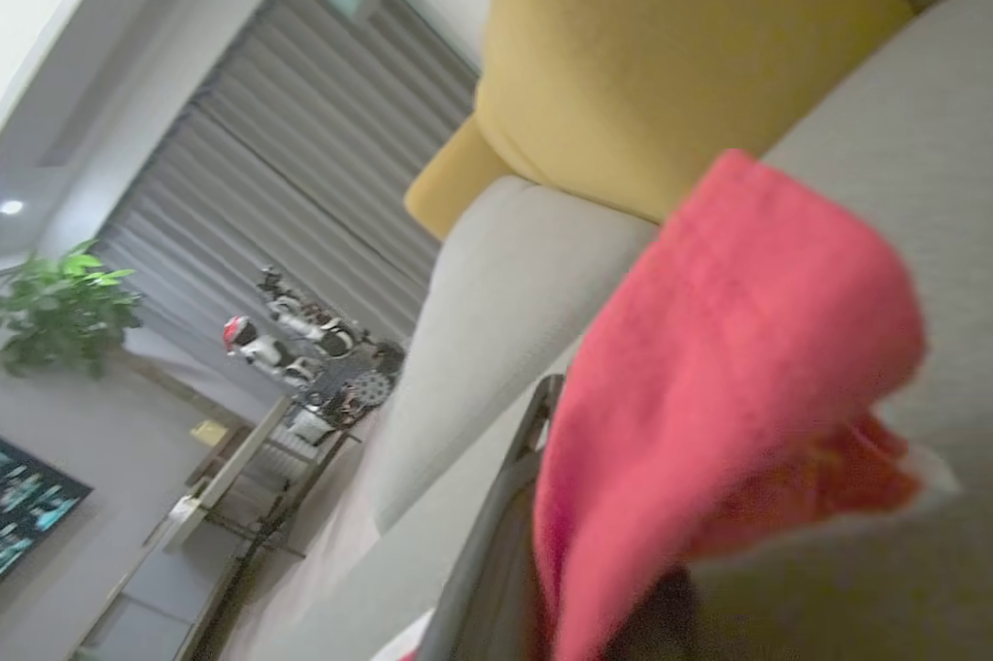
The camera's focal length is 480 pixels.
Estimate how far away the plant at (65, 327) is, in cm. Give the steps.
Real size ~ 63.7 cm
Endpoints: (49, 259), (75, 369)
Size in the image = sqrt((75 - 49)**2 + (369 - 259)**2) = 113 px
Depth = focal length * real size / size in the image = 480 * 63.7 / 113 = 270.6 cm
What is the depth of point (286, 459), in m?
3.08
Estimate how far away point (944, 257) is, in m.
0.19
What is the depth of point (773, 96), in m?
0.46
